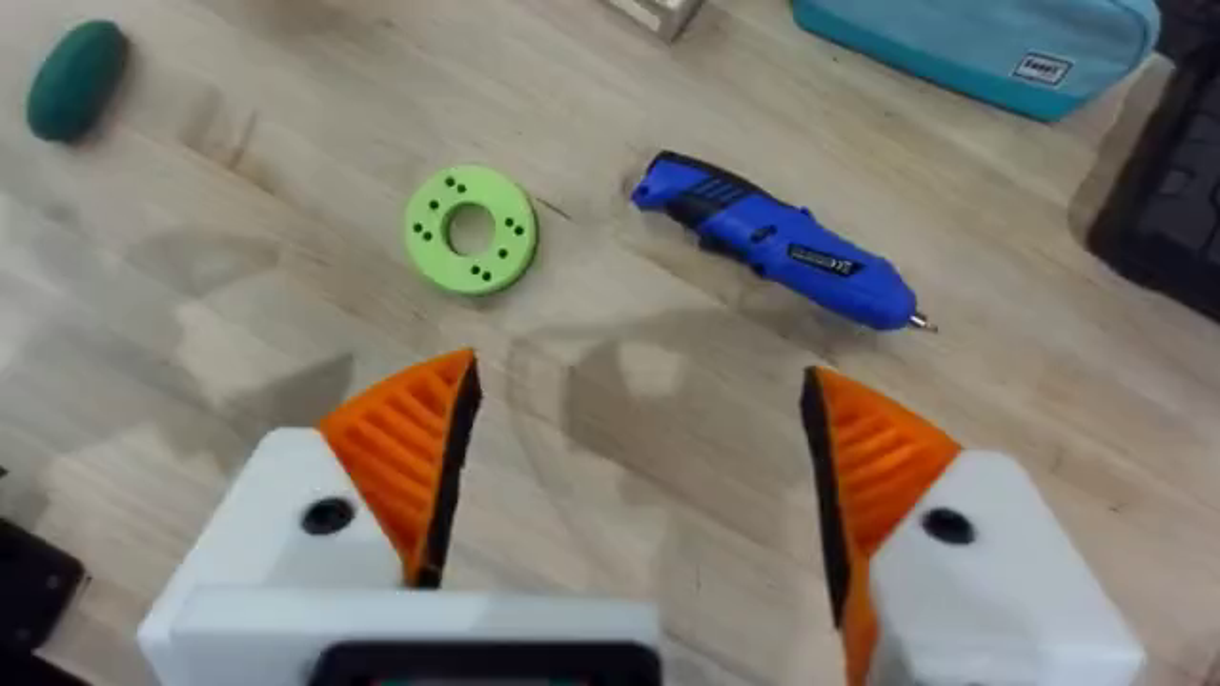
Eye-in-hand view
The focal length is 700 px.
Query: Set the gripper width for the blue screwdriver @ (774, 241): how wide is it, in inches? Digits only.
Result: 2.1
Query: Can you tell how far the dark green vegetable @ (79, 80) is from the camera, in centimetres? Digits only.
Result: 46.5
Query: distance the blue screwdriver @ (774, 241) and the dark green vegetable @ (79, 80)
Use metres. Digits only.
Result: 0.475
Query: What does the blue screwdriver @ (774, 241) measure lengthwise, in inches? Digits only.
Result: 7.9
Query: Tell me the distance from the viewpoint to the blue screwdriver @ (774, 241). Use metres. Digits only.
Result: 0.459
